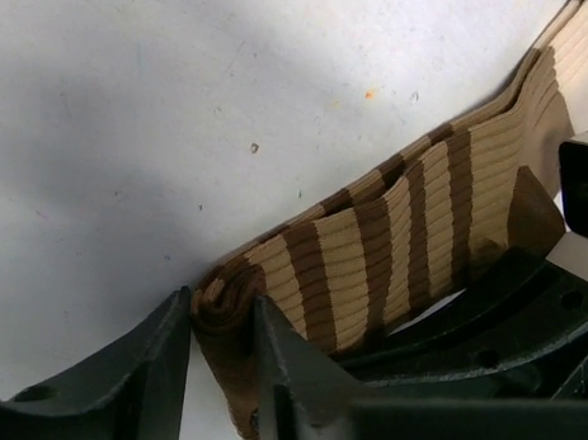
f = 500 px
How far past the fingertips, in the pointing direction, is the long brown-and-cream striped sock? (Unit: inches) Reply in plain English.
That'd be 1.5 inches.

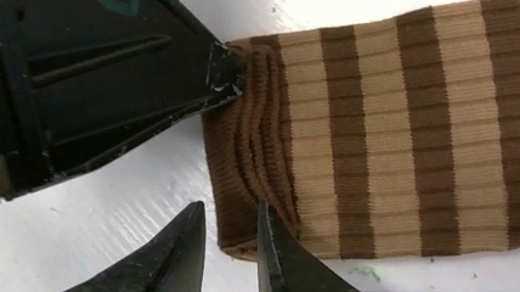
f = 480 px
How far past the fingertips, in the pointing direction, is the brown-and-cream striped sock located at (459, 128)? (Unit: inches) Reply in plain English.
That'd be 0.8 inches.

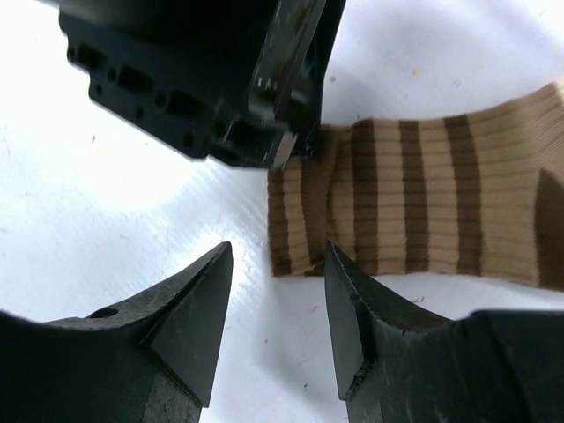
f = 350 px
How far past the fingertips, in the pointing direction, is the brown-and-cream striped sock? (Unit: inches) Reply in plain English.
That'd be 1.2 inches.

